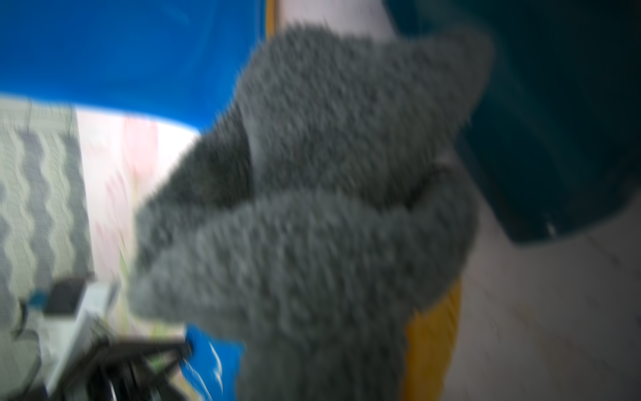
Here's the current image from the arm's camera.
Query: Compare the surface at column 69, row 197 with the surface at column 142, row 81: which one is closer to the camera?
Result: the surface at column 142, row 81
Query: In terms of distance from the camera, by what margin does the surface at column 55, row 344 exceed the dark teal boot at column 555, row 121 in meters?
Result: around 0.10 m
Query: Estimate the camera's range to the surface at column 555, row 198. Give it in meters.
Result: around 0.11 m
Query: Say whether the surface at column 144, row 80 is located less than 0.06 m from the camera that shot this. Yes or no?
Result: no
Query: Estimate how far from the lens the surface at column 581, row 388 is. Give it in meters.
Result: around 0.14 m
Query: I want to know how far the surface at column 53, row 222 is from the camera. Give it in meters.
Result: around 0.48 m
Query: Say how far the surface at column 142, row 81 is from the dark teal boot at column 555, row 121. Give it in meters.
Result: around 0.21 m
